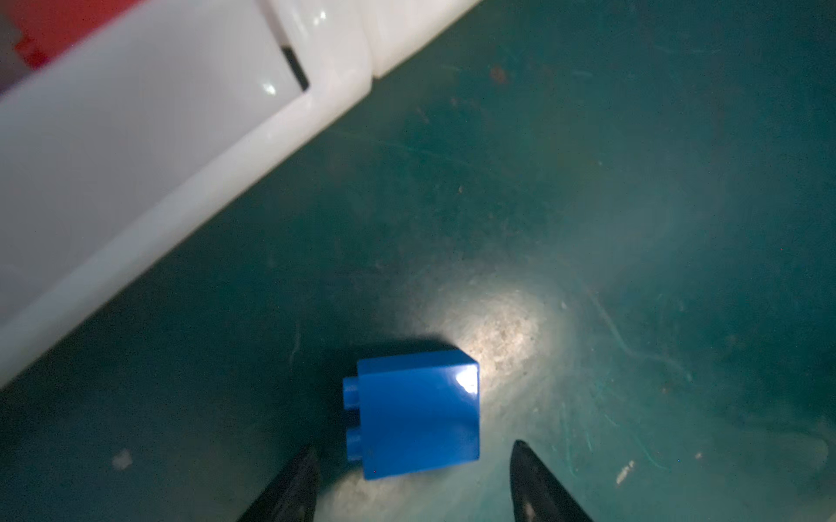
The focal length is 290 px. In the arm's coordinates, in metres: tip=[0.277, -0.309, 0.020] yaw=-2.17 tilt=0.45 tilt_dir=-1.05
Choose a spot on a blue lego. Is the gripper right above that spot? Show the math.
Blue lego: pixel (413, 394)
Where the gripper would land: (410, 445)
Offset right in the picture ≈ 0.001 m
Offset up in the picture ≈ 0.016 m
Picture right, in the arm's axes = (cos(yaw), sin(yaw)) = (cos(-2.17), sin(-2.17)) = (-0.564, -0.826)
Picture up, in the arm's axes = (-sin(yaw), cos(yaw)) = (0.826, -0.564)
Move = offset right * picture right + offset up * picture up = 0.001 * (-0.564, -0.826) + 0.016 * (0.826, -0.564) = (0.013, -0.010) m
Goal = tip + move = (0.277, -0.309) + (0.013, -0.010) = (0.290, -0.319) m
Length of the move = sqrt(0.013^2 + (-0.010)^2) = 0.016 m
Lined up (within 0.02 m)? 0.016 < 0.02, so yes
